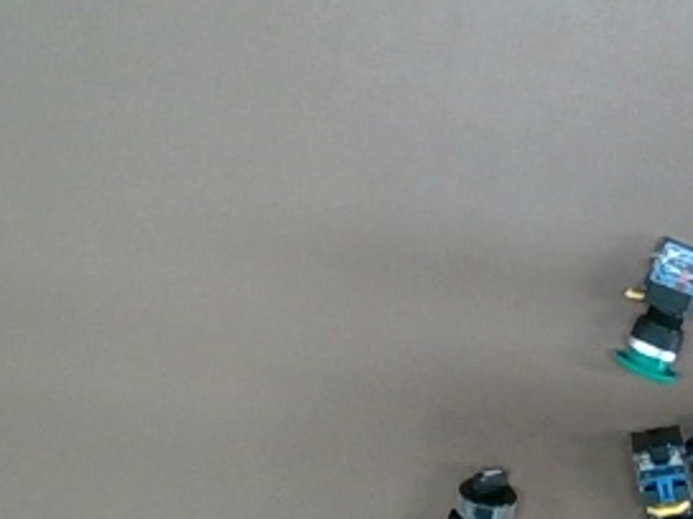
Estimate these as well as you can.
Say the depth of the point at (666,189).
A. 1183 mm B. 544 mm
B.

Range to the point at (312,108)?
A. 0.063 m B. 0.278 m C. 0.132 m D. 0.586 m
D.

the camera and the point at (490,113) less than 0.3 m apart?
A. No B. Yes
A.

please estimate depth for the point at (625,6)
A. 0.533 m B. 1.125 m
A.

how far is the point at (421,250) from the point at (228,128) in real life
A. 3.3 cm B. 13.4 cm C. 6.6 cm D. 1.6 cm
B.

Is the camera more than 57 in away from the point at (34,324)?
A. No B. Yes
A.

